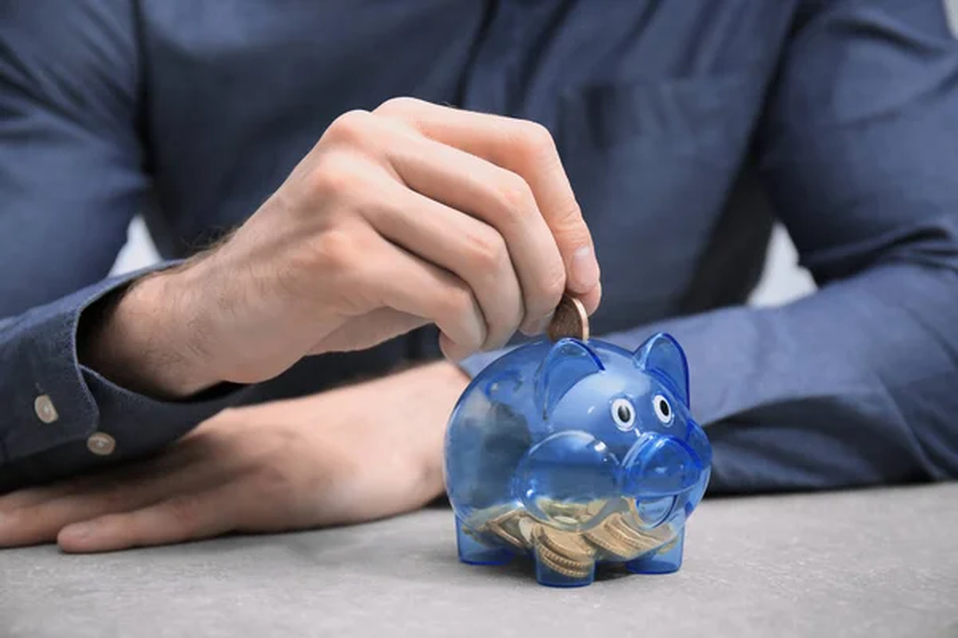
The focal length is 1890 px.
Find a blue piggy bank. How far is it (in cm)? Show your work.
Position in the image: (578, 458)
Edge pixels: (451, 500), (696, 423)
Size in pixels = √((696 − 451)² + (500 − 423)²) = 257 px
Actual size ≈ 9.0 cm
Distance from the camera = focal length × actual size ÷ size in pixels = 1890 × 9.0 ÷ 257 = 66.2 cm
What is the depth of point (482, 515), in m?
0.67
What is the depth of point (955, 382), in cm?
90.4
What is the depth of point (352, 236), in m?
0.68
